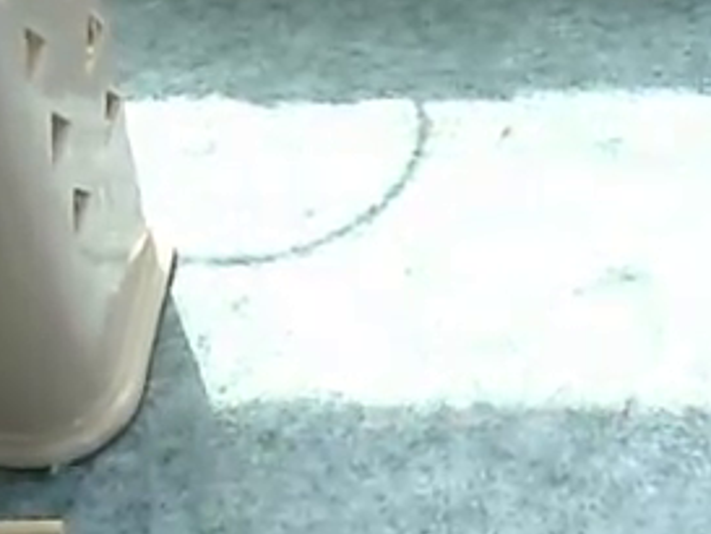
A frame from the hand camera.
The spot at pixel [194, 170] lies at roughly 28.5 centimetres from the camera.
The spot at pixel [186, 493] is at a depth of 22.0 centimetres.
Of the spot at pixel [306, 259] and the spot at pixel [240, 1], the one nearer the lens is the spot at pixel [306, 259].
The picture puts the spot at pixel [97, 287] at a depth of 22.0 centimetres.
